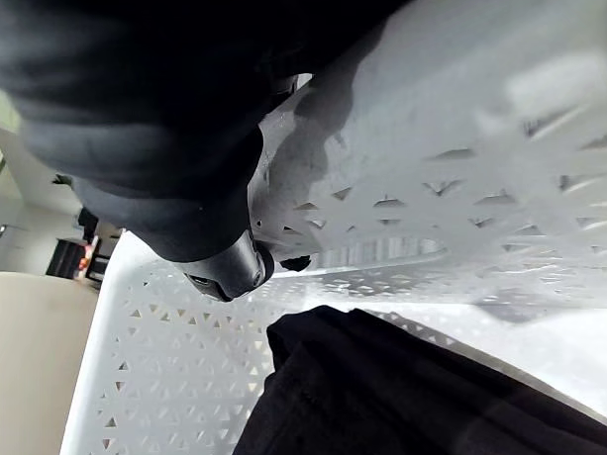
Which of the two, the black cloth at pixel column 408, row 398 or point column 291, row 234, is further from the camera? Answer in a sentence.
Of the black cloth at pixel column 408, row 398 and point column 291, row 234, the one sitting further away is the black cloth at pixel column 408, row 398.

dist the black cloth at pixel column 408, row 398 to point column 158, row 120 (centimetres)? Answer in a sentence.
Between the black cloth at pixel column 408, row 398 and point column 158, row 120, the distance is 17 cm.

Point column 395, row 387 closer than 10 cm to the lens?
Nope.

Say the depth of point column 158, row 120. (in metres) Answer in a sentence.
Measured from the camera, point column 158, row 120 is 0.04 m away.

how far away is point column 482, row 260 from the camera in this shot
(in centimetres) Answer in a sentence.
In this image, the depth of point column 482, row 260 is roughly 10 cm.

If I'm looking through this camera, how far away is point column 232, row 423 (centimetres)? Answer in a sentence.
Point column 232, row 423 lies at roughly 21 cm from the camera.

